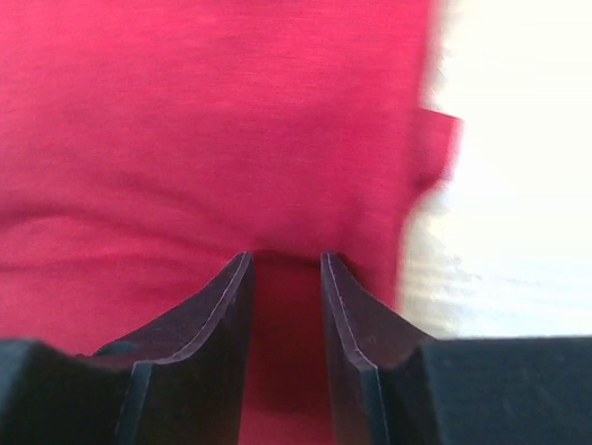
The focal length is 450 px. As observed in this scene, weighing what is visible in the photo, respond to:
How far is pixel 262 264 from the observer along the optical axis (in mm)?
153

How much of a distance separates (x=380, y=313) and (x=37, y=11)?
0.168 meters

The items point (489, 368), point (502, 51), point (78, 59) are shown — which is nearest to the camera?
point (489, 368)

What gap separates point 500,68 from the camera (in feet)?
0.468

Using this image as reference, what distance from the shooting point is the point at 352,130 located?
0.474ft

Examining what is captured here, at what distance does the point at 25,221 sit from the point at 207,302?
0.109 metres

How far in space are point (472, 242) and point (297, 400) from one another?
8.0 cm

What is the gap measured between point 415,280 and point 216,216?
72mm

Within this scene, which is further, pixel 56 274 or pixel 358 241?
pixel 56 274

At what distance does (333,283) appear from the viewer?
0.113 meters

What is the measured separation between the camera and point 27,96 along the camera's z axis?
16.7cm

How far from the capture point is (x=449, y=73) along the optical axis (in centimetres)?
14.6

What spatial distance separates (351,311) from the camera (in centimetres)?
9.4

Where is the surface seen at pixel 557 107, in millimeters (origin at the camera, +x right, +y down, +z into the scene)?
(85, -37, 140)

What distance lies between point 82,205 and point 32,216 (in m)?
0.022

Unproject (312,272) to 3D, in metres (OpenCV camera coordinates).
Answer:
(0.006, 0.017, 0.150)

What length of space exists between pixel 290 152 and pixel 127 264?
2.84 inches

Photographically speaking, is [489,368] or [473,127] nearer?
[489,368]

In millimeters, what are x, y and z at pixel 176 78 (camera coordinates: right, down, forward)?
(-42, -51, 155)

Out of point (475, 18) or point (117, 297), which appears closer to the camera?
point (475, 18)

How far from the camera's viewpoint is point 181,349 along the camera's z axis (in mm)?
75

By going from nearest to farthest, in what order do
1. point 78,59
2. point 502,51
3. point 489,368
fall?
1. point 489,368
2. point 502,51
3. point 78,59

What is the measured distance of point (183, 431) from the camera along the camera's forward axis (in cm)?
6.7
